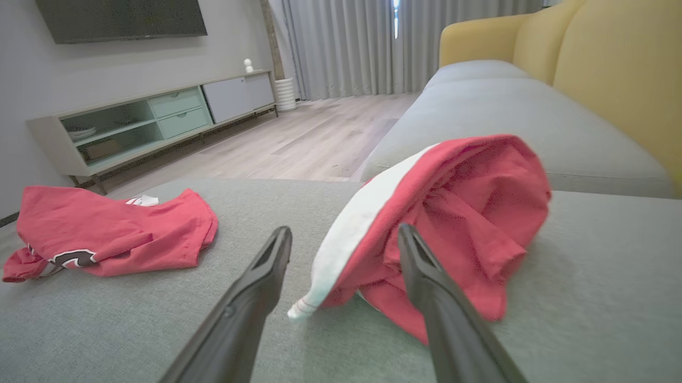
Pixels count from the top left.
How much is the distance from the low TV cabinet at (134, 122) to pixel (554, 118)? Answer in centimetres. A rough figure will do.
The segment joining the low TV cabinet at (134, 122) and pixel (554, 118) has a length of 237 cm.
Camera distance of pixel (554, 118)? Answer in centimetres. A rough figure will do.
From the viewpoint of this photo, pixel (554, 118) is 59 cm away.
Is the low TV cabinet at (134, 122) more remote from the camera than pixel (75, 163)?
Yes.
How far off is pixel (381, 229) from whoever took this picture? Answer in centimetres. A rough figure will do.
From where the picture was taken, pixel (381, 229) is about 17 cm away.
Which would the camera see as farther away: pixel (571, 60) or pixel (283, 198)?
Of the pair pixel (571, 60) and pixel (283, 198), the one farther out is pixel (571, 60).
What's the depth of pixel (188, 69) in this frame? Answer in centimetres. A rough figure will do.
Pixel (188, 69) is at a depth of 231 cm.
